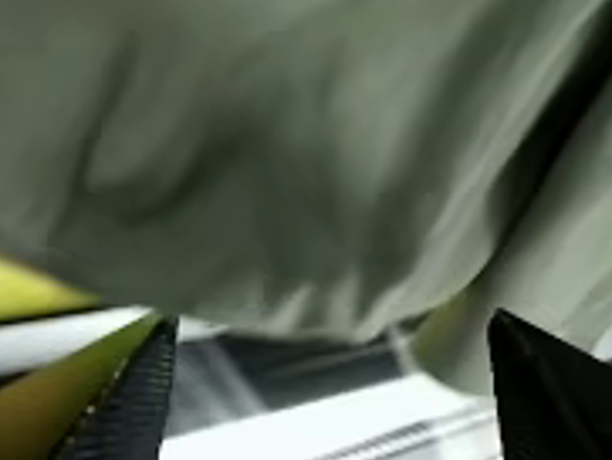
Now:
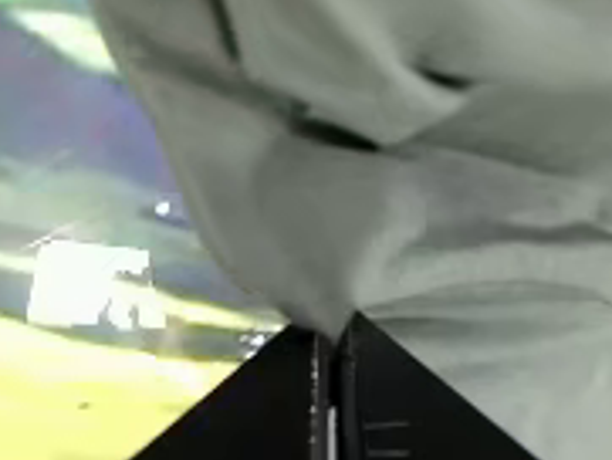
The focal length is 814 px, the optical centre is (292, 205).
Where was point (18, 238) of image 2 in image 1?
out of view
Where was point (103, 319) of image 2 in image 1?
out of view
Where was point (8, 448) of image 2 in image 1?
out of view
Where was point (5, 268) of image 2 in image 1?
out of view
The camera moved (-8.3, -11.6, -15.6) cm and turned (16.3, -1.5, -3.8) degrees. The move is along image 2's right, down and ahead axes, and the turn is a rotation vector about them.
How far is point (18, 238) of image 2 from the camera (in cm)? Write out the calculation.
In image 1: out of view, so can't triangulate
Depth by eye ≈ 19.0 cm
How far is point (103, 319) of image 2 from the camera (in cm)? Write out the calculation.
In image 1: out of view, so can't triangulate
Depth by eye ≈ 20.7 cm
